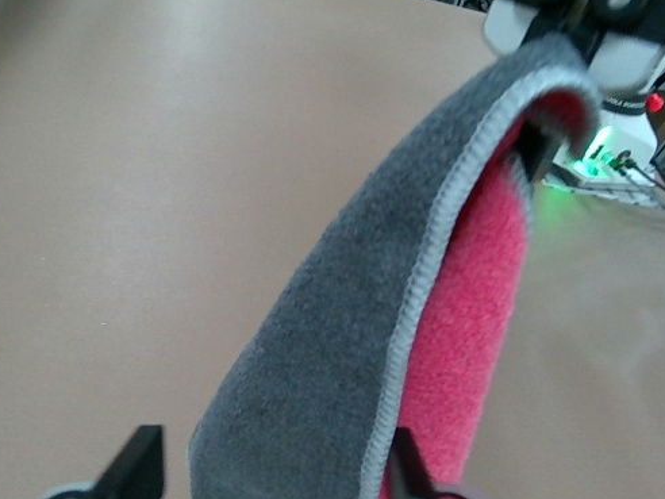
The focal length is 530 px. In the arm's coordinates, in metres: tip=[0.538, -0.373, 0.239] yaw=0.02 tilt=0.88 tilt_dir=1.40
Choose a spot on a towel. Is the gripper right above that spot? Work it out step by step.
Towel: at (345, 365)
Spot straight below the gripper: (266, 470)
Gap right in the picture ≈ 0.014 m
Gap up in the picture ≈ 0.010 m
Picture right, in the arm's axes = (cos(yaw), sin(yaw)) = (cos(0.02), sin(0.02)) = (1.000, 0.020)
Picture up, in the arm's axes = (-sin(yaw), cos(yaw)) = (-0.020, 1.000)
Move = gap right × picture right + gap up × picture up = 0.014 × (1.000, 0.020) + 0.010 × (-0.020, 1.000) = (0.014, 0.010) m
New position = tip + move = (0.538, -0.373) + (0.014, 0.010) = (0.552, -0.363) m
Length of the move = √(0.014² + 0.010²) = 0.017 m
Lined up (within 0.02 m)? 0.017 < 0.02, so yes
